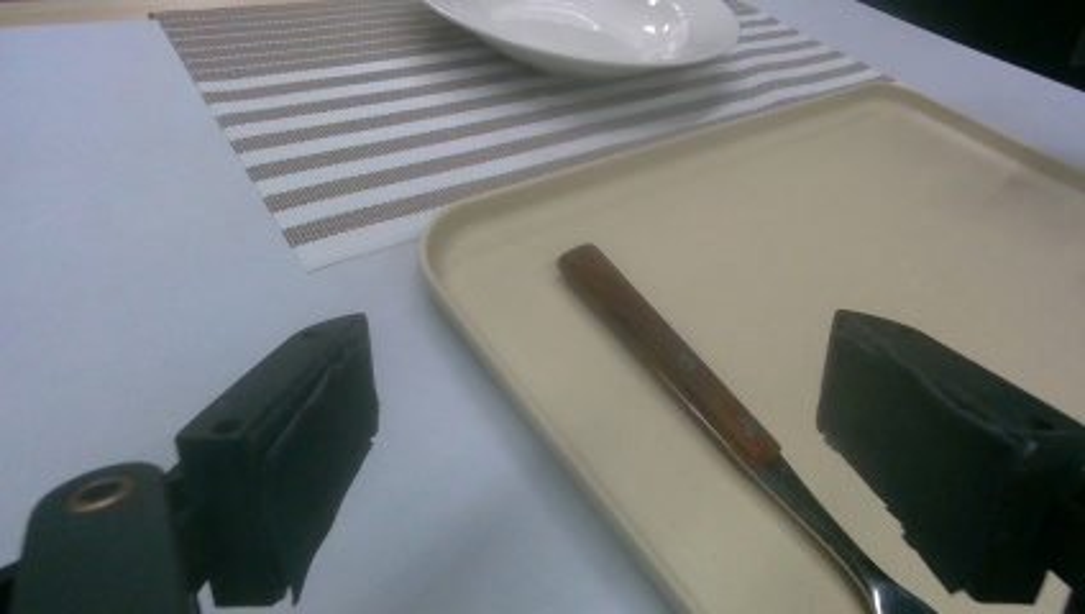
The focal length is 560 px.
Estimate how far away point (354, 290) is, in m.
0.198
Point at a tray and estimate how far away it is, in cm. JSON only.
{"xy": [832, 218], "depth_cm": 27.1}
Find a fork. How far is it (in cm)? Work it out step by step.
Position in the image: (666, 351)
Endpoints: (725, 454), (759, 423)
Size in pixels = √((759 − 725)² + (454 − 423)²) = 46 px
Actual size ≈ 1.4 cm
Depth = focal length × actual size / size in pixels = 560 × 1.4 / 46 = 17.0 cm
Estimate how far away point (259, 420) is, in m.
0.064
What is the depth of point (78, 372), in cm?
16.1
